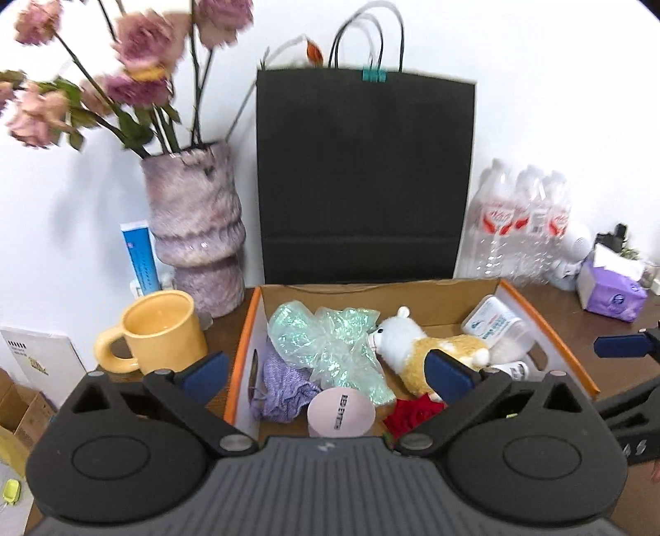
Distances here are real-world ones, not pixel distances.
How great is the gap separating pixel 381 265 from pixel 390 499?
0.35m

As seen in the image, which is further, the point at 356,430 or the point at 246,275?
the point at 246,275

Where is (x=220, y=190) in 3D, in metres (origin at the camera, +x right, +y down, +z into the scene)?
(-0.131, -0.107, 0.354)

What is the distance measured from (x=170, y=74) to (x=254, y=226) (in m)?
0.28

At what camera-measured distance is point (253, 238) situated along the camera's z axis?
482 mm

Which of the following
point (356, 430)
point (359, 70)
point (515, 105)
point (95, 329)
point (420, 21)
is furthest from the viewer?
point (95, 329)

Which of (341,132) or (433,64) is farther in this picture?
(433,64)

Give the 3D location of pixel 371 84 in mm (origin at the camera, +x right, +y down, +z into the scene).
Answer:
(48, -210, 286)

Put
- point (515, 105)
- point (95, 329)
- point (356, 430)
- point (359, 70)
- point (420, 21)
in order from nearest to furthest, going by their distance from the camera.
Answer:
point (356, 430)
point (359, 70)
point (420, 21)
point (515, 105)
point (95, 329)

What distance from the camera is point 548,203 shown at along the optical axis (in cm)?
43.4

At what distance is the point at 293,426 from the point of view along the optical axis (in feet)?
0.89

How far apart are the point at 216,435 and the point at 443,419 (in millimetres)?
55

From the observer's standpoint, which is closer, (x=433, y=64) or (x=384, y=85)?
(x=384, y=85)

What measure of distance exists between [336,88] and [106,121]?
0.27 m

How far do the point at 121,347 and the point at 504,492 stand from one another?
0.45m

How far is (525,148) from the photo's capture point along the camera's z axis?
42.7 cm

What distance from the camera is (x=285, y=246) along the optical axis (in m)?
0.36

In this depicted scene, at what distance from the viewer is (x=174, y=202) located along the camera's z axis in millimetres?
326

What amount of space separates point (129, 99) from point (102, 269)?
0.43 m

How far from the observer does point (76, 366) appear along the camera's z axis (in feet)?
2.05

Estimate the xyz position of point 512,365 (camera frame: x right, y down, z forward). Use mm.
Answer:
(201, 96, 282)

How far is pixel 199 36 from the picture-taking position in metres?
0.21

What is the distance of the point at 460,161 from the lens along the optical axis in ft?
1.06
